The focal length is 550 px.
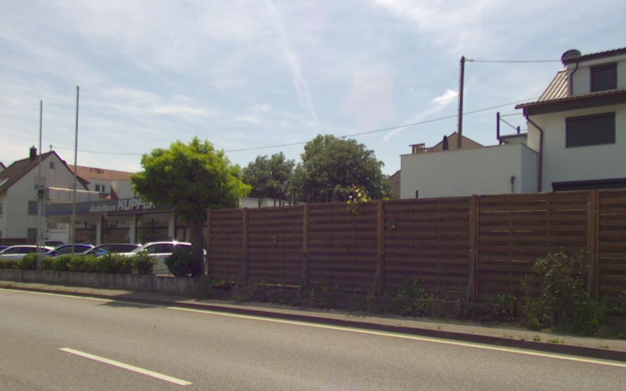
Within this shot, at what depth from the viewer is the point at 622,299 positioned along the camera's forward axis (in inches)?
327

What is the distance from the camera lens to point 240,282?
1315 centimetres

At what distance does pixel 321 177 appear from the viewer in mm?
53501

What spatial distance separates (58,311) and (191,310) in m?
3.07

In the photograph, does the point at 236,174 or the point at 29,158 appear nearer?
the point at 236,174

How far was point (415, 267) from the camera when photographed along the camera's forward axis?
34.1 feet

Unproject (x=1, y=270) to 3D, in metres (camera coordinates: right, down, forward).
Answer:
(-13.29, 3.09, 22.96)

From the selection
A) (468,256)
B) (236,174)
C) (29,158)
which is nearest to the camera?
(468,256)

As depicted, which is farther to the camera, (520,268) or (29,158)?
(29,158)

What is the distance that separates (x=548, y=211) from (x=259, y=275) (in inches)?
254

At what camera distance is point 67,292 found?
16.2m

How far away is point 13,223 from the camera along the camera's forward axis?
2199 inches

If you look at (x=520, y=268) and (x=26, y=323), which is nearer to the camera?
(x=520, y=268)

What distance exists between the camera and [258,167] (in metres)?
61.4

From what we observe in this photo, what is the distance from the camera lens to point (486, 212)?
31.7ft

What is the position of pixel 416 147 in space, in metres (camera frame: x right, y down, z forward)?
(4.33, -1.96, 23.69)

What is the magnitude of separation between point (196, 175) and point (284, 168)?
152 feet

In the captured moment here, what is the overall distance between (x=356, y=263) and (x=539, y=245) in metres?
3.55

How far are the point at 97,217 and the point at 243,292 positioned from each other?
2950cm

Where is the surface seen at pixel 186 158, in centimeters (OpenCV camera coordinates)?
(-343, -97, 1492)

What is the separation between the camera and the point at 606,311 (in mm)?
8095

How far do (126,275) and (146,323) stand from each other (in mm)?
7196

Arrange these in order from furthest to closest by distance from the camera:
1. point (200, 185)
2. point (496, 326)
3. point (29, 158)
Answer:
point (29, 158) → point (200, 185) → point (496, 326)
